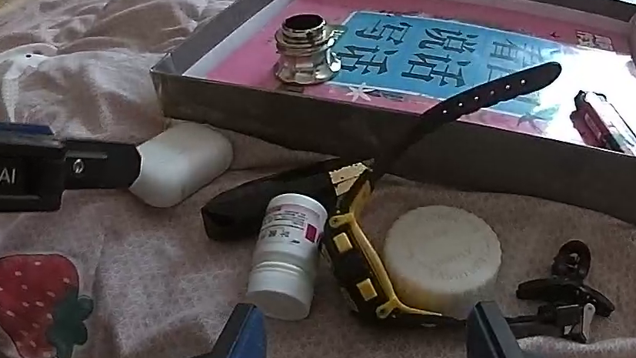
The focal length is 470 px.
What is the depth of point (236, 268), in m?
0.195
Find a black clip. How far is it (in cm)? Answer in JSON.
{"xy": [564, 287], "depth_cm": 17.9}
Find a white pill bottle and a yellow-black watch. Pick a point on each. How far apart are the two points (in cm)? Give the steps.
White pill bottle: at (287, 254), depth ~ 17.5 cm
Yellow-black watch: at (366, 269), depth ~ 16.0 cm
Offset across the image ~ 3.0 cm
Depth offset = 17.5 - 16.0 = 1.5 cm
Total distance = sqrt(offset across the image**2 + depth offset**2) = sqrt(3.0**2 + 1.5**2) = 3.4 cm
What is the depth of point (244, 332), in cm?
10.3
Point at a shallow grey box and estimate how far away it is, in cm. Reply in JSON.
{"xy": [554, 178], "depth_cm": 20.6}
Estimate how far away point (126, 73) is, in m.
0.301
